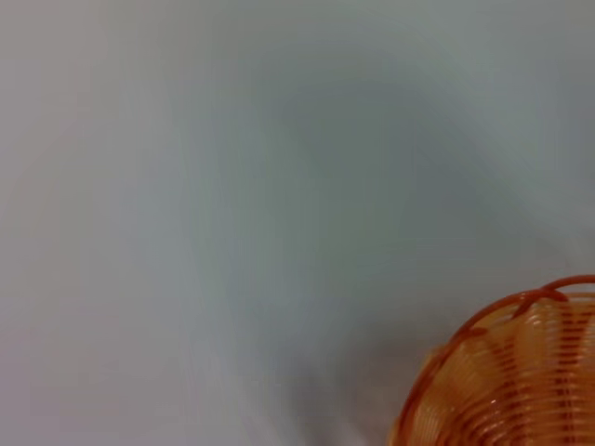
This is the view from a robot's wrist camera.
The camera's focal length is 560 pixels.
Work out how far the point at column 194, row 154 is from the point at column 486, row 177. [inches] Round it. Format: JSON
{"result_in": 5}

Work out how far the point at column 376, row 144 is from the point at column 155, row 232. [inches] Round it. Format: JSON
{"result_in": 4}

Work out how far the point at column 354, row 338 is from the point at column 212, row 291. [inches] Round it. Format: JSON
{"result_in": 2}

Depth reading at the point at column 153, row 146 in inches? Round it. Format: JSON
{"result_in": 9}

For this image, determine the depth of the point at column 376, row 144. [inches] Round it. Format: JSON
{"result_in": 10}

Tell me the distance between the camera and the point at column 354, row 338. [inches] Round it. Format: JSON
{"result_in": 9}

From the camera, how far is the point at column 486, row 177 in inches? Round it. Format: JSON
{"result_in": 10}

How far is the point at column 212, row 291 from me, looking through this camera in inches? Round it. Format: JSON
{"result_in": 9}

